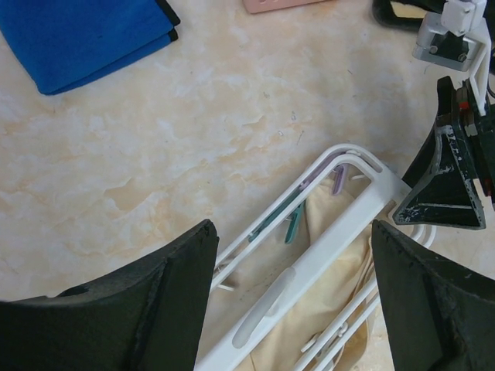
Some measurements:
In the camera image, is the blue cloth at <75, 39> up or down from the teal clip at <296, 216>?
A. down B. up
B.
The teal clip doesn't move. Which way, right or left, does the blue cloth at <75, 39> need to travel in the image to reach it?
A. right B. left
A.
